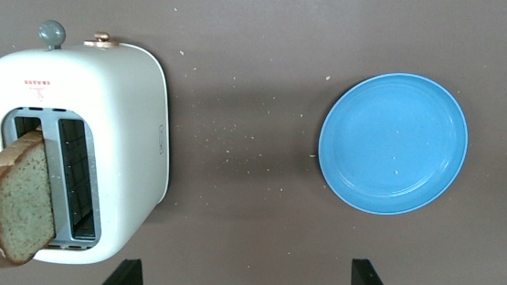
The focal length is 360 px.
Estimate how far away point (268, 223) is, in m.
0.53
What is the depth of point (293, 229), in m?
0.54
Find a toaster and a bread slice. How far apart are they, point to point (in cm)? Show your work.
Toaster: at (96, 94), depth ≈ 32.5 cm
Bread slice: at (15, 219), depth ≈ 30.7 cm
Gap in the image plane ≈ 12.8 cm
Depth gap = 32.5 - 30.7 = 1.8 cm
Straight-line distance = √(gap in the image plane² + depth gap²) = √(12.8² + 1.8²) = 12.9 cm
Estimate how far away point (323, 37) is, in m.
0.46
